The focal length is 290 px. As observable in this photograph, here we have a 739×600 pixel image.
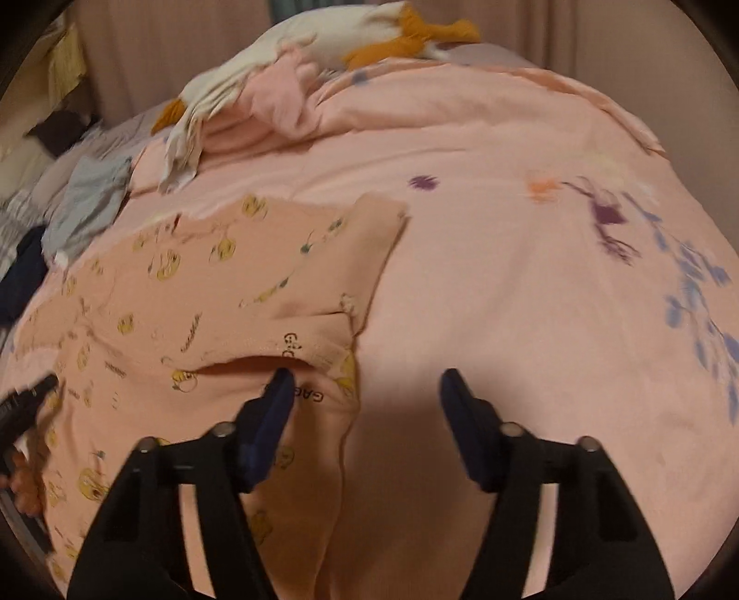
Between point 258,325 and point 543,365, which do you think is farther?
point 258,325

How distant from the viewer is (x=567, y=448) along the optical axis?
65mm

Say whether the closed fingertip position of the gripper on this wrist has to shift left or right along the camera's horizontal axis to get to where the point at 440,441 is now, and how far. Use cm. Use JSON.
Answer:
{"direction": "right", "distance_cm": 3.2}

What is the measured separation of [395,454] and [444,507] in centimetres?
3.4

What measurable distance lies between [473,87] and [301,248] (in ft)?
1.097

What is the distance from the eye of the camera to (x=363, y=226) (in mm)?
187

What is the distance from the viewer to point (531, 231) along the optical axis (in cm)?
17.7

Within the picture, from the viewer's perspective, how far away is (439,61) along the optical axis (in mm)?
321

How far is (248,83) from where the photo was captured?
243mm

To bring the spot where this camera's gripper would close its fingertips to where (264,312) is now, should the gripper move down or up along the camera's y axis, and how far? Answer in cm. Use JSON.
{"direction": "up", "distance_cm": 3.1}

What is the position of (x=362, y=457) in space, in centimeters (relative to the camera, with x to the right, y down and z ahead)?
(-0.2, 6.9, 11.5)

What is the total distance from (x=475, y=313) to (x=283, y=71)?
0.357 meters

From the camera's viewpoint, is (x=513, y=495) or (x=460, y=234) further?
(x=460, y=234)

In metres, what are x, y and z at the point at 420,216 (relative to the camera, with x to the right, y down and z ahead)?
(0.038, -0.063, 0.199)

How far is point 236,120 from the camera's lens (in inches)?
11.13

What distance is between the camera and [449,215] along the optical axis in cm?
19.6

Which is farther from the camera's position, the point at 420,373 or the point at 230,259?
the point at 230,259

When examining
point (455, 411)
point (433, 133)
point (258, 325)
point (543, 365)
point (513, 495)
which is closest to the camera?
point (513, 495)

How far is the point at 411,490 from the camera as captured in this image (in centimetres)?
10.4

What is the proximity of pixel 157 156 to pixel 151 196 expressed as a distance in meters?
0.089

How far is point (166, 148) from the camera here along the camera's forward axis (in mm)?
298

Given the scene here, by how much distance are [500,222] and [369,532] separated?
20.7cm

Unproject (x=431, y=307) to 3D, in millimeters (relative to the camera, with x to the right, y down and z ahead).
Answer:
(34, 2, 154)

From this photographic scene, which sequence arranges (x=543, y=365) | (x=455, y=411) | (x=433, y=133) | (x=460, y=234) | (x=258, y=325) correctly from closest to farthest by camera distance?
(x=455, y=411) → (x=543, y=365) → (x=258, y=325) → (x=460, y=234) → (x=433, y=133)

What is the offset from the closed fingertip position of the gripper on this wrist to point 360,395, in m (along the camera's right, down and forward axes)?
(-0.005, 0.008, 0.003)

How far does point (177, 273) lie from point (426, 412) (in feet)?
0.743

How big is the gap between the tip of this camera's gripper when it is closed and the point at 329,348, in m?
0.026
